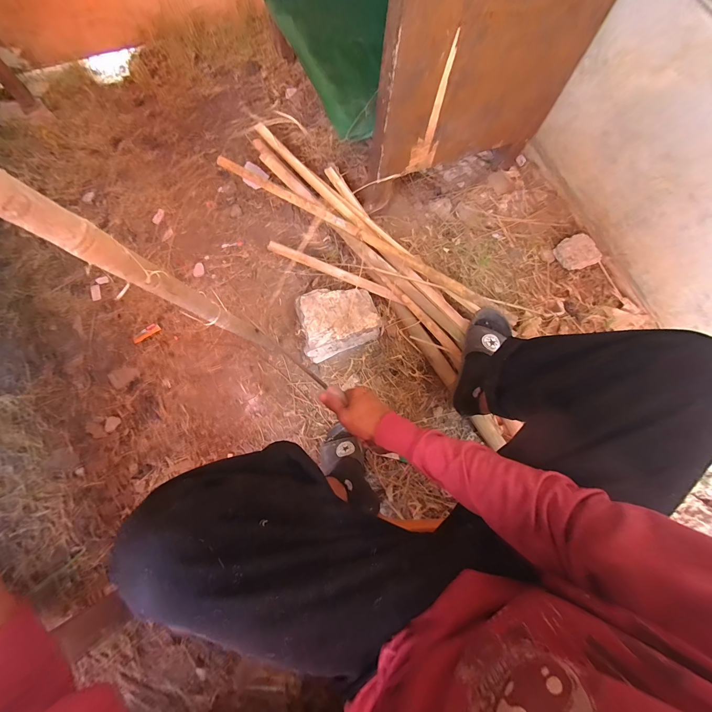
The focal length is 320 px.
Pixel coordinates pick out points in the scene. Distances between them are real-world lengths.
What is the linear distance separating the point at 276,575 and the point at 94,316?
951 mm

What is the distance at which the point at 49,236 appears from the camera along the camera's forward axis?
205 millimetres

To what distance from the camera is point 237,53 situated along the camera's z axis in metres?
1.169

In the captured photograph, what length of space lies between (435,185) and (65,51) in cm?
144.0

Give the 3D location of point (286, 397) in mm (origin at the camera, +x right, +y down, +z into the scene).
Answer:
(-183, 110, 838)

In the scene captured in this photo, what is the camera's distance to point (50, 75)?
44.09 inches

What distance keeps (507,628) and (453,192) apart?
1124 mm

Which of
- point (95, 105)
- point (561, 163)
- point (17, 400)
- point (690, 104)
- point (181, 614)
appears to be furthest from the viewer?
point (95, 105)

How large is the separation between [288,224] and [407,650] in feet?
3.278

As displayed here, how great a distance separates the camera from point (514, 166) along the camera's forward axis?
1.056m

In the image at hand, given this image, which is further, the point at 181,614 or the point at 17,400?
the point at 17,400

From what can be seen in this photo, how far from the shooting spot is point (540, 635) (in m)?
0.260

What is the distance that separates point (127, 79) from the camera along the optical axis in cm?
115.7

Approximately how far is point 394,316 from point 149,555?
71.6cm

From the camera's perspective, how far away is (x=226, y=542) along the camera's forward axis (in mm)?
273

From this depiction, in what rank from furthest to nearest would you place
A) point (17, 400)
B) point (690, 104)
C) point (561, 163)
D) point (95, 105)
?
point (95, 105) → point (561, 163) → point (17, 400) → point (690, 104)

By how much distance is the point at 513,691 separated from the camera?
0.667 ft

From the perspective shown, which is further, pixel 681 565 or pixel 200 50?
pixel 200 50

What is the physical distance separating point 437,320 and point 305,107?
36.50 inches

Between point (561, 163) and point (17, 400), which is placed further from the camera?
point (561, 163)

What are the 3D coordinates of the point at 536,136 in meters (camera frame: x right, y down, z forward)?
(0.574, -0.700, 1.012)

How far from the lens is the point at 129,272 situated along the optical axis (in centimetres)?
27.2

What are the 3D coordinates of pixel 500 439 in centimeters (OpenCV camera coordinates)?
(35.5, 20.5, 77.9)
